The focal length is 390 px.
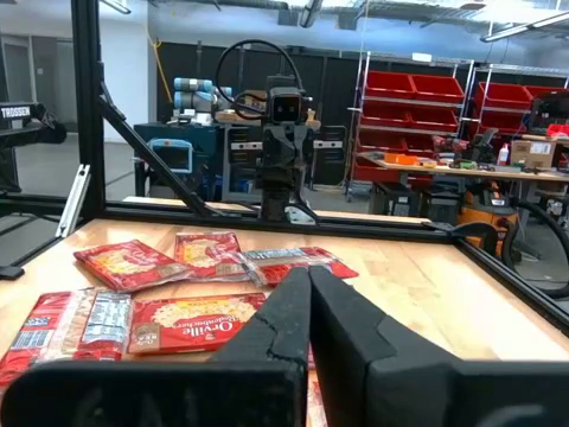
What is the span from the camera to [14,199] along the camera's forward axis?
2.481ft

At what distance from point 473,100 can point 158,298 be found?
481.6 centimetres

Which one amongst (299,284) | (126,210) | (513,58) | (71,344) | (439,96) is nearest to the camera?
(299,284)

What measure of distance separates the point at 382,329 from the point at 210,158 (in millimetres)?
2557

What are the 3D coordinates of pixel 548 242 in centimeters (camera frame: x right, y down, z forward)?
(229.3, 25.4, 342.1)

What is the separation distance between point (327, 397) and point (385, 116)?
4.531 meters

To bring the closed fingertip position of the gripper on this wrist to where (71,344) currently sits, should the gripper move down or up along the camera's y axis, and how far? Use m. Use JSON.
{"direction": "down", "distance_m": 0.106}

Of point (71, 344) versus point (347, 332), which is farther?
point (71, 344)

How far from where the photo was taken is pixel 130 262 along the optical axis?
0.529m

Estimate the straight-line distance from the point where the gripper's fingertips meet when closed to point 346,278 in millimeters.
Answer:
488

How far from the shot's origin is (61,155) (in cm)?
471.3

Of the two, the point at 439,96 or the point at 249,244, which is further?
the point at 439,96

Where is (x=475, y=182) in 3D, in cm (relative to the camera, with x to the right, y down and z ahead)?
(159.6, -26.2, 327.1)

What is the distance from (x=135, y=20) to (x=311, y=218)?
4.759 m

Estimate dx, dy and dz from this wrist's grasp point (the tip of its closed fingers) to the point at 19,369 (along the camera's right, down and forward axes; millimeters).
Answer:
(-235, 116, 207)

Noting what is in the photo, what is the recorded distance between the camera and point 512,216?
10.050 ft

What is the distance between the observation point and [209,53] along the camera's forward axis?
14.069 feet

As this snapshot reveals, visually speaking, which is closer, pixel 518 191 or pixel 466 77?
pixel 518 191

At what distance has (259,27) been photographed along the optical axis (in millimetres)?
4572

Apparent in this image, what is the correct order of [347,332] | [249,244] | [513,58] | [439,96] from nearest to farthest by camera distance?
[347,332] < [249,244] < [439,96] < [513,58]

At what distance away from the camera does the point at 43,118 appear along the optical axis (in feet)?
2.685

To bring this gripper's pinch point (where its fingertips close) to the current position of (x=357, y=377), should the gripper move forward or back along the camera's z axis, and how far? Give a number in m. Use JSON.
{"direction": "back", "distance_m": 0.046}

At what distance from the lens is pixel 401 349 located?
0.201 ft

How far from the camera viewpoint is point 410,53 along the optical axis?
4.659 m

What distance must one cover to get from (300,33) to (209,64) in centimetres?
117.6

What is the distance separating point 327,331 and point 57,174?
177.14 inches

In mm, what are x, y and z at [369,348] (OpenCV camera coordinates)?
(14, 22, 62)
